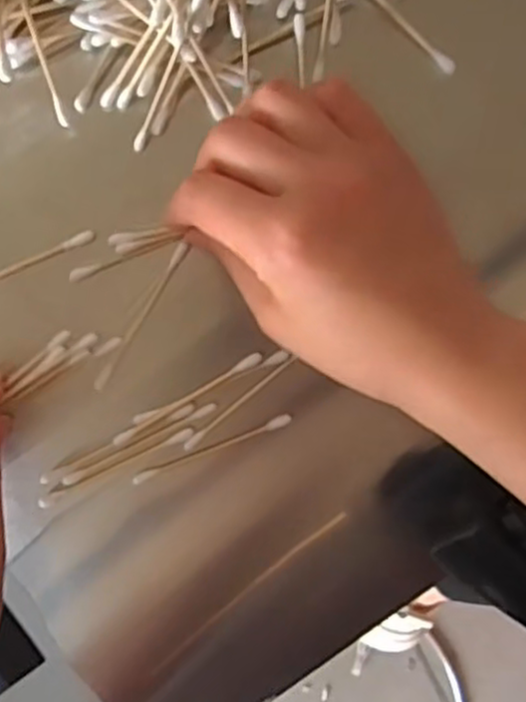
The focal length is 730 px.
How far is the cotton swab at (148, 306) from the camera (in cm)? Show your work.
Edge pixels: (187, 241), (95, 389)
Real size ≈ 7.4 cm
Size in pixels = √((187 - 95)² + (389 - 241)²) = 174 px
Distance = focal length · real size / size in pixels = 730 · 7.4 / 174 = 31.0 cm
